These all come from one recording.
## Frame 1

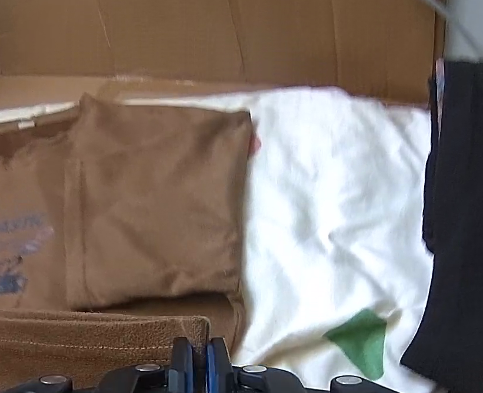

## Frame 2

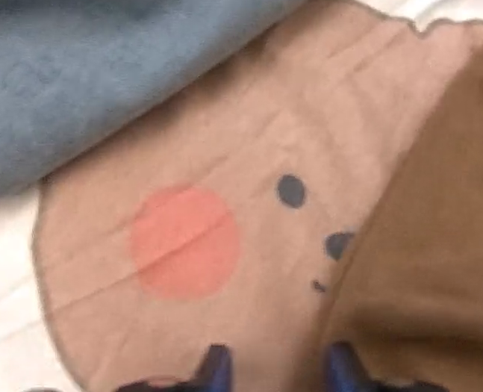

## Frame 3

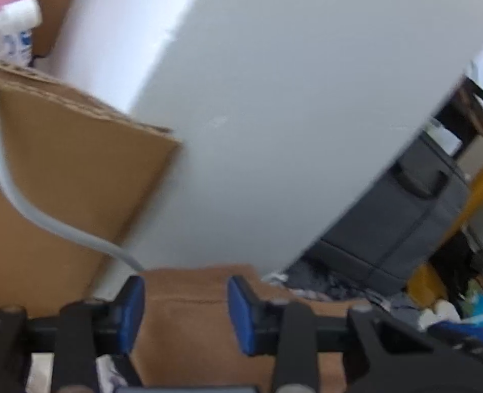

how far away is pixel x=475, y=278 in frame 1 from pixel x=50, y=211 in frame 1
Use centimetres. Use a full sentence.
Going straight from pixel x=50, y=211 in frame 1 to pixel x=475, y=278 in frame 1 covers 36.5 centimeters.
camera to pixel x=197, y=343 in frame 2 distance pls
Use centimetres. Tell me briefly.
The depth of pixel x=197, y=343 in frame 2 is 17.9 centimeters.
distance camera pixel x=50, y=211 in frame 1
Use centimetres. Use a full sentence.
The image puts pixel x=50, y=211 in frame 1 at a depth of 39.7 centimeters.
